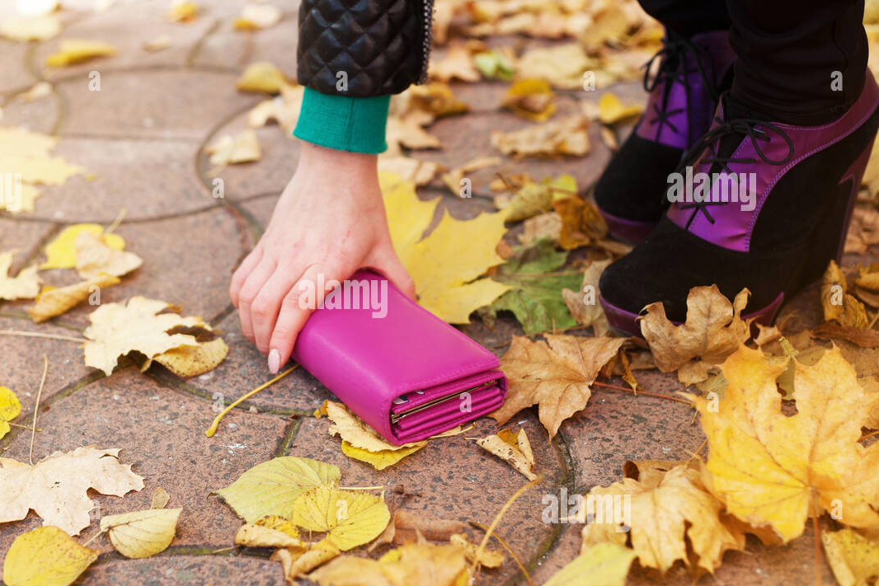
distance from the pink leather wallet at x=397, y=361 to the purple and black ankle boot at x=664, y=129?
approximately 36.4 centimeters

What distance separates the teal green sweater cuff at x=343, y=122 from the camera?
approximately 91.9 centimeters

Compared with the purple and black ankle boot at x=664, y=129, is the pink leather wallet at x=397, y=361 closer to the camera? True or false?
true

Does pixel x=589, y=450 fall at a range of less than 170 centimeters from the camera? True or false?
true

